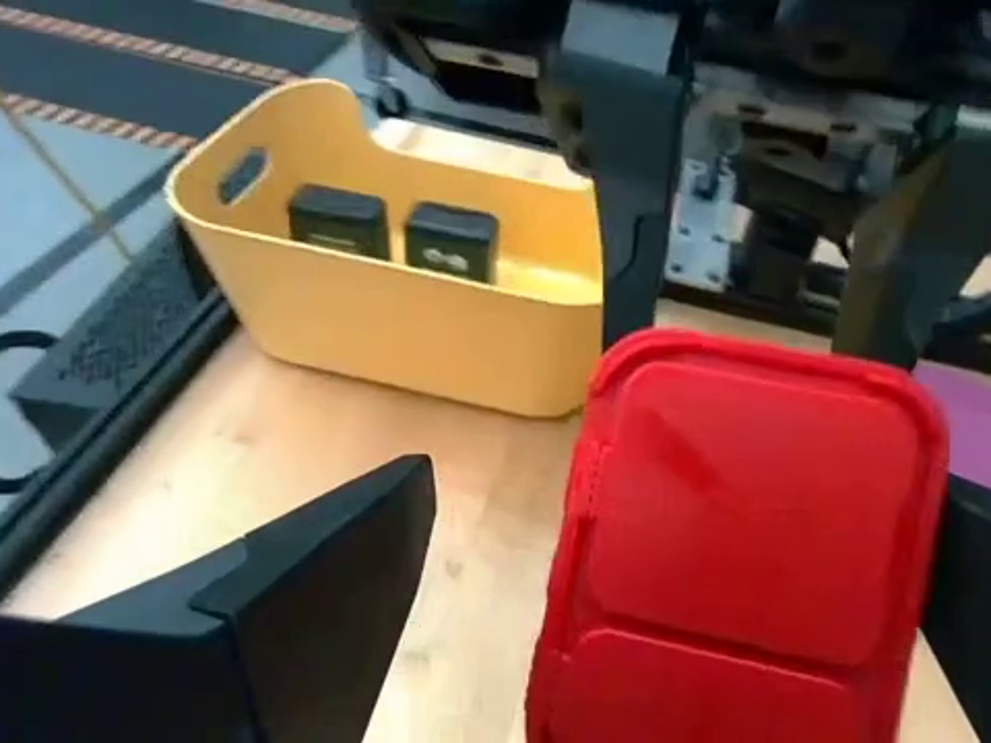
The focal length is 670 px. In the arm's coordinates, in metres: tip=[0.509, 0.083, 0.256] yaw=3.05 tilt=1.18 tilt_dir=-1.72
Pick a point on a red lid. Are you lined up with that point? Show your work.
Red lid: pixel (754, 514)
Going straight down, the gripper lands at: (653, 494)
Gap right in the image ~ 0.009 m
Gap up in the image ~ -0.015 m
Image right, in the arm's axes = (cos(yaw), sin(yaw)) = (cos(3.05), sin(3.05)) = (-0.996, 0.091)
Image up, in the arm's axes = (-sin(yaw), cos(yaw)) = (-0.091, -0.996)
Move = gap right * image right + gap up * image up = 0.009 * (-0.996, 0.091) + (-0.015) * (-0.091, -0.996) = (-0.008, 0.016) m
Target = tip + move = (0.509, 0.083) + (-0.008, 0.016) = (0.501, 0.099) m
Length of the move = sqrt((-0.008)**2 + 0.016**2) = 0.018 m
Lined up (within 0.02 m)? 0.018 < 0.02, so yes
